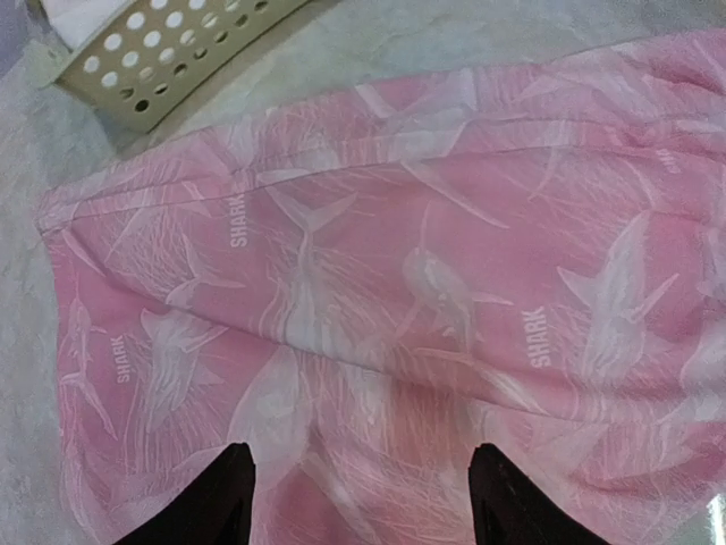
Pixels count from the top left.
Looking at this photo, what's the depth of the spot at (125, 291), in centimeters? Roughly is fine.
19 cm

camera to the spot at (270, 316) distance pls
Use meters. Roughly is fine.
0.17 m

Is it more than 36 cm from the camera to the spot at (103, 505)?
no

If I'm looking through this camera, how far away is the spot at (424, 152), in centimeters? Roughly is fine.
17 cm

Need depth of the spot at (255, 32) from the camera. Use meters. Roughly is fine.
0.20 m

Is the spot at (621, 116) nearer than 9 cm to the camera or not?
no

